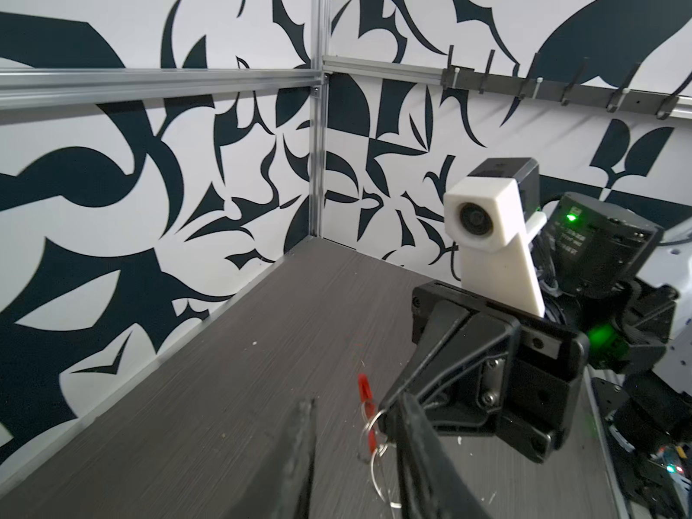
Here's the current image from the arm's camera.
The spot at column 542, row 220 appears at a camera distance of 16 centimetres.
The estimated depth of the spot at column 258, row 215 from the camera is 71 centimetres.
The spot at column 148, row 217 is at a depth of 47 centimetres.
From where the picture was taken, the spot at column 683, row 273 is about 23 centimetres away.
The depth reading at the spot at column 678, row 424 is 39 centimetres.
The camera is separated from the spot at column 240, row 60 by 52 centimetres.
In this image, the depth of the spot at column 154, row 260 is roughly 50 centimetres.
